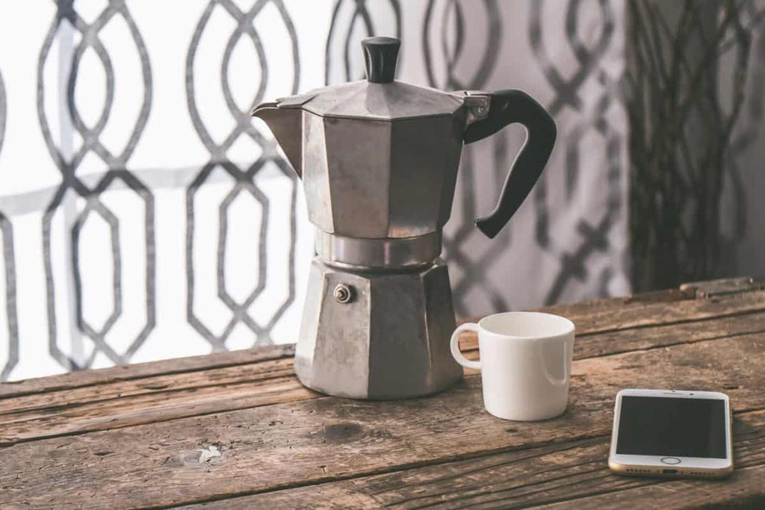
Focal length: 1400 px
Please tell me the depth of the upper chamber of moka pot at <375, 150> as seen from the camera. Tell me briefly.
Approximately 85.4 cm.

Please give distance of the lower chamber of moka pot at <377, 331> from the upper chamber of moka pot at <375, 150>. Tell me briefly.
About 11.5 cm.

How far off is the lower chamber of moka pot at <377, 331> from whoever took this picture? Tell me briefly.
It's roughly 87.8 cm from the lens.

